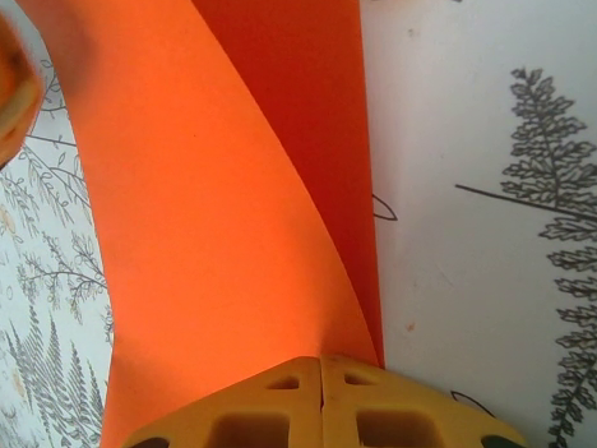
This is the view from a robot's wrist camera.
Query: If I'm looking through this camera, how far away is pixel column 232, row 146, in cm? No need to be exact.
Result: Estimated at 9 cm.
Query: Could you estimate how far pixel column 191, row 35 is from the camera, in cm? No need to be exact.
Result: 9 cm, roughly.
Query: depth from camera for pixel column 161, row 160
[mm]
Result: Estimated at 106 mm.
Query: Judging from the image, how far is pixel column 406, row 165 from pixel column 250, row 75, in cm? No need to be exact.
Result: Just about 3 cm.
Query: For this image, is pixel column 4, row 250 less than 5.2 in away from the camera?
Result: nope
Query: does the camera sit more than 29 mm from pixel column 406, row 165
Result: yep
